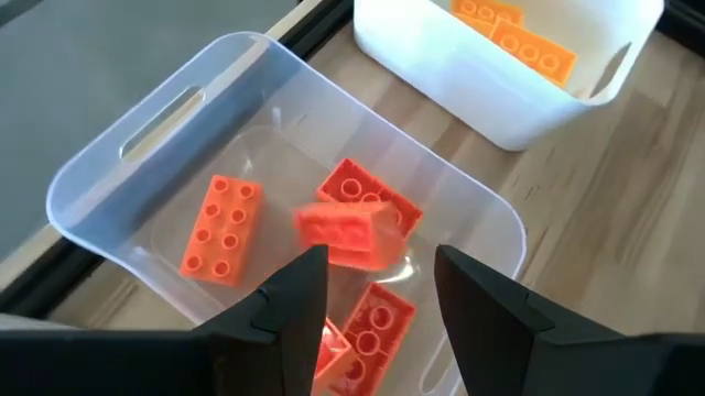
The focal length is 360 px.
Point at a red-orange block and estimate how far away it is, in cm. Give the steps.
Pixel: (378, 325)
Endpoints: (342, 331), (393, 357)
Apparent size = √((393 − 342)² + (357 − 331)²) = 57 px
Real size ≈ 3.1 cm
Depth = focal length × real size ÷ apparent size = 360 × 3.1 ÷ 57 = 19.6 cm
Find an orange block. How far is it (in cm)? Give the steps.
Pixel: (214, 263)
Endpoints: (208, 281), (239, 180)
Apparent size = √((239 − 208)² + (281 − 180)²) = 106 px
Real size ≈ 6.3 cm
Depth = focal length × real size ÷ apparent size = 360 × 6.3 ÷ 106 = 21.4 cm
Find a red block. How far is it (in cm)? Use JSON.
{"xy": [354, 227], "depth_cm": 19.9}
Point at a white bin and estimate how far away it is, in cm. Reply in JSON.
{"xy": [496, 94], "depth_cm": 24.7}
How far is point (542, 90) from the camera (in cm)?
21.9
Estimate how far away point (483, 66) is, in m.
0.234
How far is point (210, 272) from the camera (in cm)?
20.7
